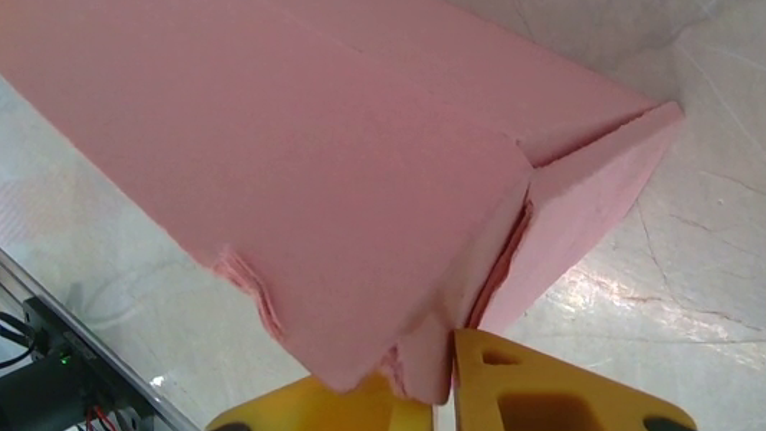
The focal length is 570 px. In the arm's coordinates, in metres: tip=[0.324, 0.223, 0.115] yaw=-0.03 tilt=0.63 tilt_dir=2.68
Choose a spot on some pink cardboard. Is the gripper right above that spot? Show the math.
Pink cardboard: at (393, 168)
Going straight down, the gripper lands at: (516, 298)
Gap right in the image: about -0.005 m
Gap up in the image: about 0.034 m
Image right, in the arm's axes = (cos(yaw), sin(yaw)) = (cos(-0.03), sin(-0.03)) = (1.000, -0.030)
Image up, in the arm's axes = (-sin(yaw), cos(yaw)) = (0.030, 1.000)
Move = gap right * image right + gap up * image up = -0.005 * (1.000, -0.030) + 0.034 * (0.030, 1.000) = (-0.004, 0.034) m
New position = tip + move = (0.324, 0.223) + (-0.004, 0.034) = (0.320, 0.257) m
Distance to move = sqrt((-0.004)^2 + 0.034^2) = 0.034 m
Lined up (within 0.02 m)? 0.034 >= 0.02, so no
